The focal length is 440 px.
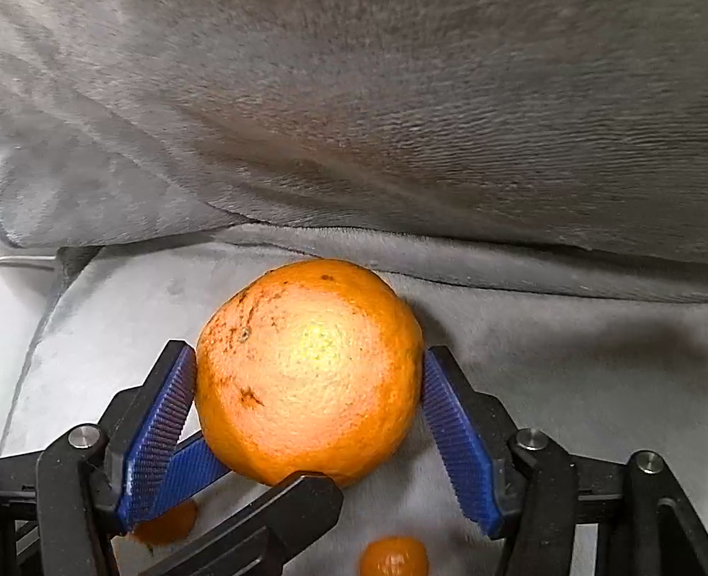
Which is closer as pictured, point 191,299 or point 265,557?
point 265,557

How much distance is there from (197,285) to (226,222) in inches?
1.57

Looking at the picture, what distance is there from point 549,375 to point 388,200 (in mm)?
87

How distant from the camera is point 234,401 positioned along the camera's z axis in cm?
10.4

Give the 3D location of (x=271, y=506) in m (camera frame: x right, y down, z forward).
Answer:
(-0.017, 0.051, 0.091)

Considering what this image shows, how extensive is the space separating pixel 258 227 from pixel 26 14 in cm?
15.3

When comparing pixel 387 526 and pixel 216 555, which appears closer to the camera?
pixel 216 555

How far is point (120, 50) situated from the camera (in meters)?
0.101

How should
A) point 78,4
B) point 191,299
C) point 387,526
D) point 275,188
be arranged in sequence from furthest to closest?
point 191,299
point 275,188
point 387,526
point 78,4

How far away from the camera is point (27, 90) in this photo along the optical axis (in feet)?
0.498

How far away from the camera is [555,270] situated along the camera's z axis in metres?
0.160

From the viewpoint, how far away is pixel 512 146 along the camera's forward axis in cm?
9.4

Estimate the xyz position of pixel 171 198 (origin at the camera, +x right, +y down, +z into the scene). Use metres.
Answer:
(-0.097, -0.047, 0.216)

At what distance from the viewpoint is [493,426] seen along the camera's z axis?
8.5 cm

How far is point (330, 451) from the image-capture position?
0.330ft

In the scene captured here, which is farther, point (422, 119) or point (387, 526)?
point (387, 526)

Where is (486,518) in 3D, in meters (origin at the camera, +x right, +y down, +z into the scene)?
(0.025, 0.042, 0.069)

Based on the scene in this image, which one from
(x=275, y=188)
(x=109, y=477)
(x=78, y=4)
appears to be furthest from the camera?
(x=275, y=188)

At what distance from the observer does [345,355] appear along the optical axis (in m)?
0.102

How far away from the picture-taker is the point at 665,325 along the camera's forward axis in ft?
0.441

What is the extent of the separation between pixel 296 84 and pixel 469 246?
0.349 feet

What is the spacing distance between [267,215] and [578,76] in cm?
16.2

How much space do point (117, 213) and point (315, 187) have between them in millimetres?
138
